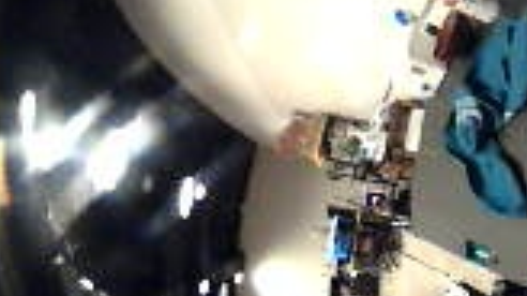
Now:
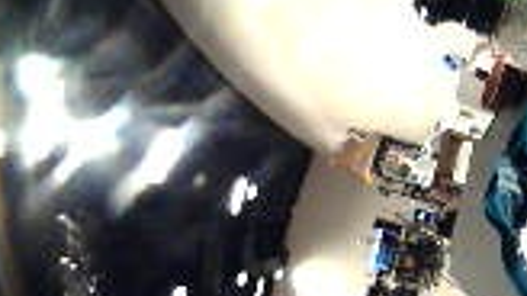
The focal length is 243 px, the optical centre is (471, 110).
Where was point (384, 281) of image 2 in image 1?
[344, 270]
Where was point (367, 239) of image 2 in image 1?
[322, 229]
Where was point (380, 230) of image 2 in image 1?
[335, 217]
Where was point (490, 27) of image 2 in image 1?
out of view
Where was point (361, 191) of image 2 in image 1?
[309, 182]
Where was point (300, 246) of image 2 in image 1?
[255, 247]
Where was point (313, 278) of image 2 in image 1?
[272, 278]
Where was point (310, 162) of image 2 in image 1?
[254, 157]
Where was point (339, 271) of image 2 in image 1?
[297, 269]
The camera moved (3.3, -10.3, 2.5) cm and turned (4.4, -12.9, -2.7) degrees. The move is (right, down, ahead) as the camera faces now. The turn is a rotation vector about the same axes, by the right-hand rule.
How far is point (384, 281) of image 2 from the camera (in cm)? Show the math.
Match in image 1: (344, 270)
Lens distortion: too large to triangulate
Depth by eye ≈ 453.8 cm
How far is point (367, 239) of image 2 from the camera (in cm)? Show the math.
Match in image 1: (322, 229)
Lens distortion: too large to triangulate
Depth by eye ≈ 498.6 cm
